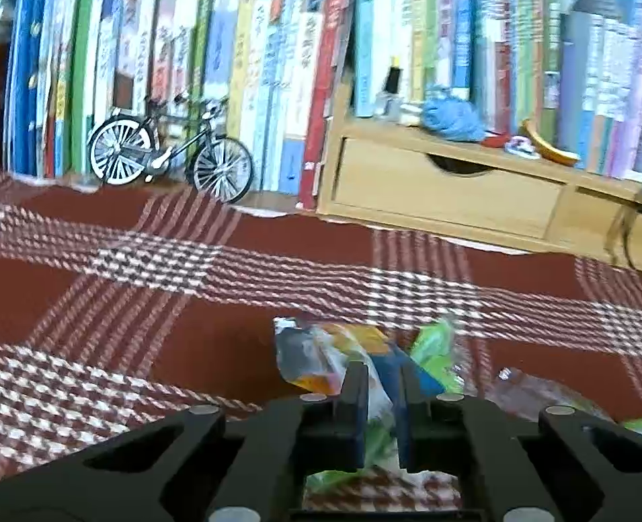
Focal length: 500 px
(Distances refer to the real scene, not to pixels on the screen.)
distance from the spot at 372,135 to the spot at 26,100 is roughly 14.7 inches
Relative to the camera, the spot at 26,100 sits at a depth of 17.8 inches.
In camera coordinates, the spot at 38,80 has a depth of 17.4 inches.
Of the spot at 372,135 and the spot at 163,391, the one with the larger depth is the spot at 372,135.
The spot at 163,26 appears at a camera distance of 17.9 inches.
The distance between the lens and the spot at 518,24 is 18.4 inches.
